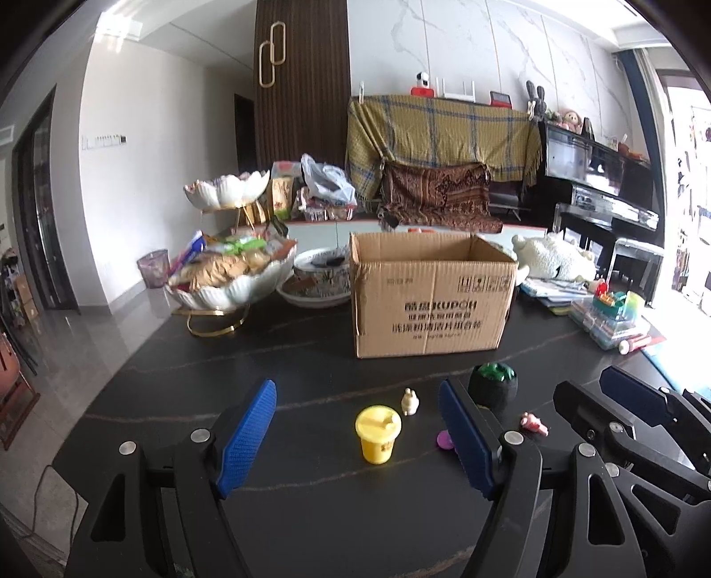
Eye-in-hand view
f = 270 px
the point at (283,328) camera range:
49.0 centimetres
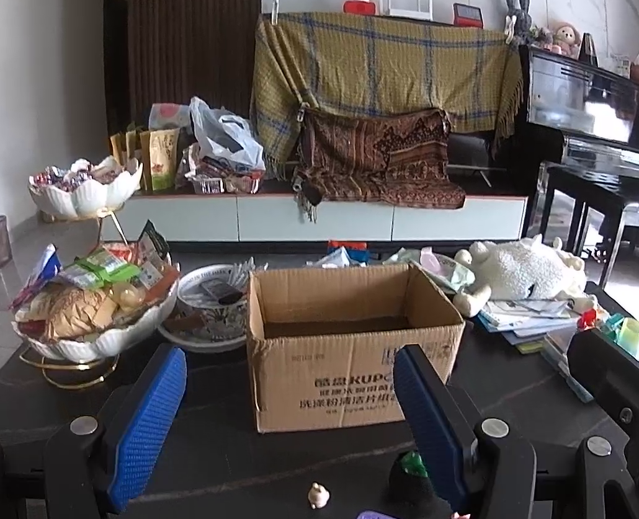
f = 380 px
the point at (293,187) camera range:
157.3 centimetres
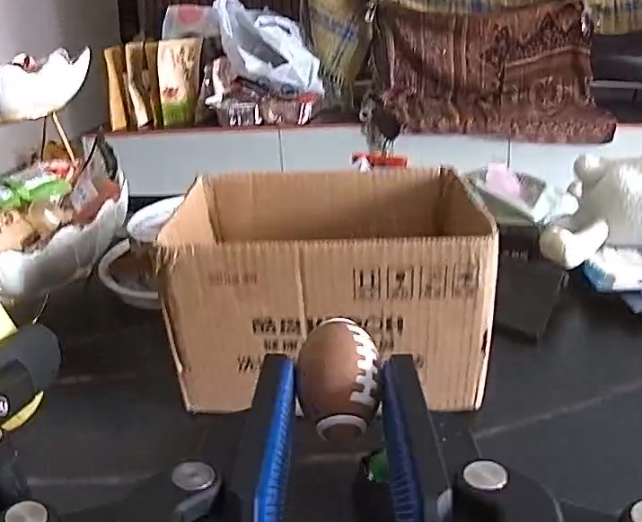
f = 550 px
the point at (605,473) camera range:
33.0 centimetres
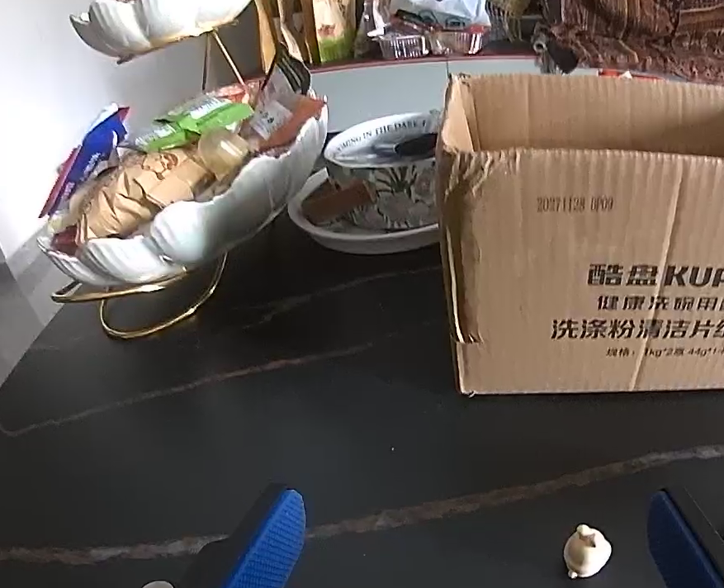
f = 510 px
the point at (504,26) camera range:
131.1 centimetres
